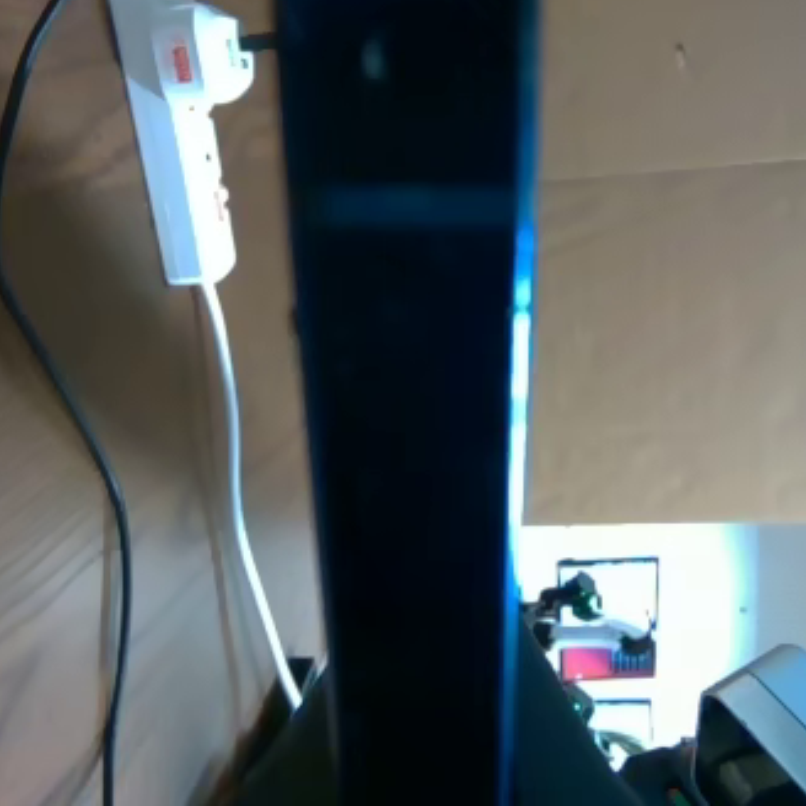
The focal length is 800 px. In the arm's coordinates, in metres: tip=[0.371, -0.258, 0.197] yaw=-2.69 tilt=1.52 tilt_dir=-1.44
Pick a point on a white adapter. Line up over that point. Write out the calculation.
White adapter: at (185, 60)
Going straight down, the gripper lands: left of the image
Error right in the image ≈ 0.067 m
Error up in the image ≈ 0.362 m
Image right, in the arm's axes = (cos(yaw), sin(yaw)) = (cos(-2.69), sin(-2.69)) = (-0.900, -0.436)
Image up, in the arm's axes = (-sin(yaw), cos(yaw)) = (0.436, -0.900)
Move = error right × image right + error up × image up = 0.067 × (-0.900, -0.436) + 0.362 × (0.436, -0.900) = (0.098, -0.355) m
Goal = tip + move = (0.371, -0.258) + (0.098, -0.355) = (0.469, -0.613) m
Length of the move = √(0.098² + (-0.355)²) = 0.368 m
Lined up already (within 0.02 m)? 0.368 ≥ 0.02, so no
